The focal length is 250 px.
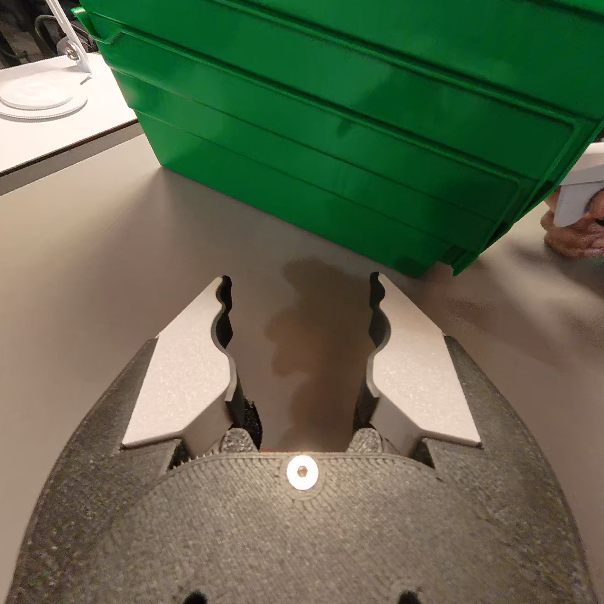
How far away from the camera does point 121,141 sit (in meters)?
0.259

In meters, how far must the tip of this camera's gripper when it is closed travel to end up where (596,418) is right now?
0.228

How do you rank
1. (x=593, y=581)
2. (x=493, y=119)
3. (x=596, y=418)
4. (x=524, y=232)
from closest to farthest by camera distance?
(x=493, y=119) < (x=593, y=581) < (x=596, y=418) < (x=524, y=232)

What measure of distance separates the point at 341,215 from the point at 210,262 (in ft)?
0.354

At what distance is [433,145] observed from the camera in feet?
0.421

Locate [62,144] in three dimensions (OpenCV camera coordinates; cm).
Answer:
(-22.6, -14.8, 23.9)

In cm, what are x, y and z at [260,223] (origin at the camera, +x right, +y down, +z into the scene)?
(-3.8, -7.0, 22.7)

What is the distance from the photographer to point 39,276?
0.576 feet

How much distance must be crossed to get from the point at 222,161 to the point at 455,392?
22.0 cm

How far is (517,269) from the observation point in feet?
0.786

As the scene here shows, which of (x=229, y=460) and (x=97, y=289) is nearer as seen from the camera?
(x=229, y=460)

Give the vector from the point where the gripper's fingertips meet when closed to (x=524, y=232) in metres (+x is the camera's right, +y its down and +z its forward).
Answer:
(0.235, -0.058, 0.116)

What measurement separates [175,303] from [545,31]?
218mm

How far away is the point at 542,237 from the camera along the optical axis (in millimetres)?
267

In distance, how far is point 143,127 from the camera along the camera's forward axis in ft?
0.703

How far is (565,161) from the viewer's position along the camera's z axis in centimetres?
11.2

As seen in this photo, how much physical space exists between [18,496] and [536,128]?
0.939 ft

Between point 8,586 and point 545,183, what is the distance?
0.301 metres

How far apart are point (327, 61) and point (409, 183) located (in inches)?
2.88

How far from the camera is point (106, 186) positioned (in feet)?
0.738

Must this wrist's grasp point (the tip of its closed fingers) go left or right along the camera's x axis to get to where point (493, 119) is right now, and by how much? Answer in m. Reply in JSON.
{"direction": "right", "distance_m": 0.083}

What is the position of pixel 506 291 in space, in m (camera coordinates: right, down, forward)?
(0.181, -0.010, 0.225)

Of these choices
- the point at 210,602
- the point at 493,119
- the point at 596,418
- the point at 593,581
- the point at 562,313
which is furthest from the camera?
the point at 562,313

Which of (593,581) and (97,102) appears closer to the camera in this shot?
(593,581)

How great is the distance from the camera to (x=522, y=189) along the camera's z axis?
0.413 ft

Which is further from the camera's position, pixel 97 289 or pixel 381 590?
pixel 97 289

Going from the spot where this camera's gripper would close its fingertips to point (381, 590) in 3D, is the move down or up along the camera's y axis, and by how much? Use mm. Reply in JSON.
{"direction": "down", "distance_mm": 59}
